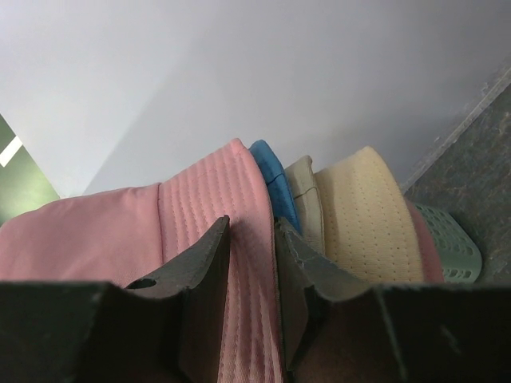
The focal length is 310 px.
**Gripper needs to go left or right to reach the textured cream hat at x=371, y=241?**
Right

